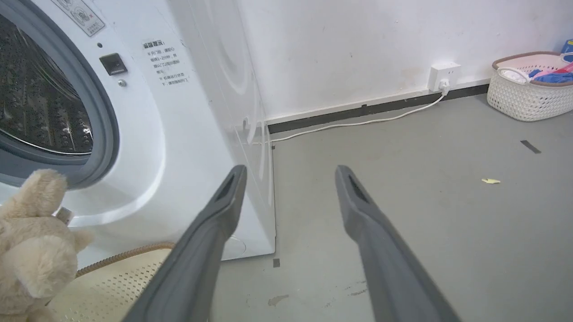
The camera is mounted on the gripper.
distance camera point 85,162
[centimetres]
I'd estimate 40.9 cm.
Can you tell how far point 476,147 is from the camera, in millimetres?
Somewhere near 690 mm.
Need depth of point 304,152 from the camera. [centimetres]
The depth is 81.9 cm.
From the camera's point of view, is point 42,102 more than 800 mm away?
no
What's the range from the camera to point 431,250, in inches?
About 19.5 in.
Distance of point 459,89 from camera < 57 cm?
no
